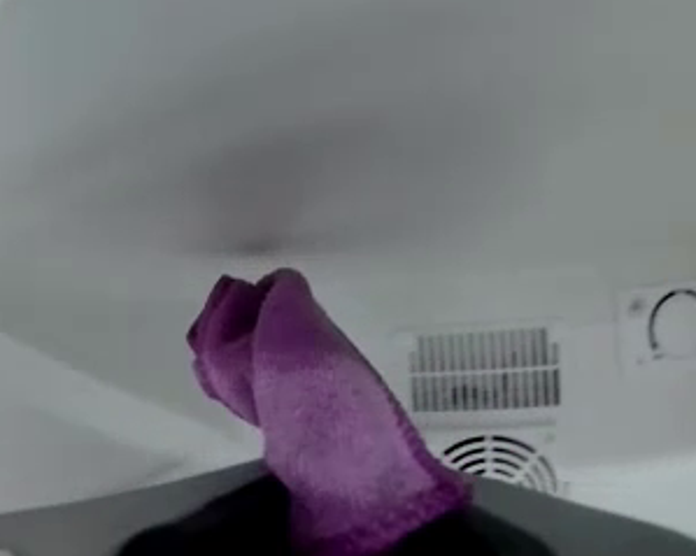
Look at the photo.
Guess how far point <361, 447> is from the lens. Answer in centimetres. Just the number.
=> 8.1
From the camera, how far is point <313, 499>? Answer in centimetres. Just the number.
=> 7.9
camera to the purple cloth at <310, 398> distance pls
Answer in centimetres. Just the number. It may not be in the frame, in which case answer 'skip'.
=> 8.6
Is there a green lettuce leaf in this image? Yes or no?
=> No
